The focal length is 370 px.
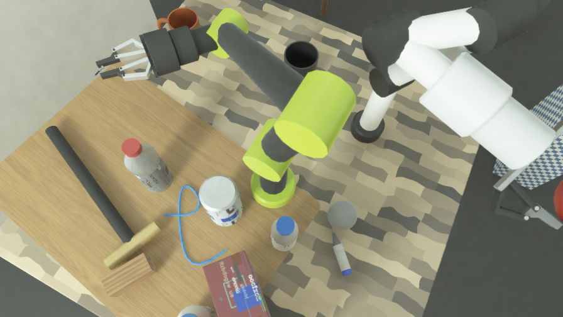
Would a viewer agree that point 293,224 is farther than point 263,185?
No

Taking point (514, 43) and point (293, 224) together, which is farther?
point (514, 43)

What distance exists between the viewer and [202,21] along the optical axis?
3.052 ft

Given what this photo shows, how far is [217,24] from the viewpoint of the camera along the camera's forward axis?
0.741 meters

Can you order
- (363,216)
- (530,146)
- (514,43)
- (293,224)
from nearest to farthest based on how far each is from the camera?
(530,146) → (293,224) → (363,216) → (514,43)

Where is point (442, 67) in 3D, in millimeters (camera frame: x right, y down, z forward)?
(181, -102, 418)

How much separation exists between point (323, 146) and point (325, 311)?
1.319 ft

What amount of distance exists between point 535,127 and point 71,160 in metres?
0.782

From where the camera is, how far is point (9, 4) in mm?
830

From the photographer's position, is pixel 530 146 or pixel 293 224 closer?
pixel 530 146

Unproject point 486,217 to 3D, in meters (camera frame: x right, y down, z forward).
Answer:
(0.787, 0.226, 1.429)

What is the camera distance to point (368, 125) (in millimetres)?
762

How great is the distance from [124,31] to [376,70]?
926 millimetres

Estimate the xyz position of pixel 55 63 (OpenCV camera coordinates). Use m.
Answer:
(-0.617, -0.258, 1.015)

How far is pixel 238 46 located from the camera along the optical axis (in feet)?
2.033

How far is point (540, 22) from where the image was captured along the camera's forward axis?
1.810m

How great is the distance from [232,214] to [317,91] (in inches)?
13.59

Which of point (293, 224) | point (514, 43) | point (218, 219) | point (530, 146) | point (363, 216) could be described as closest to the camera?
point (530, 146)

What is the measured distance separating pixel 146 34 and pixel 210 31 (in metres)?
0.121

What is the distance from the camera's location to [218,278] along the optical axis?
428 mm

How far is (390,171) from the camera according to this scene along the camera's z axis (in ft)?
2.574

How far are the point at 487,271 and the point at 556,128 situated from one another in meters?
1.130

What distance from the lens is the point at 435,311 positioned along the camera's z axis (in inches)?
50.99
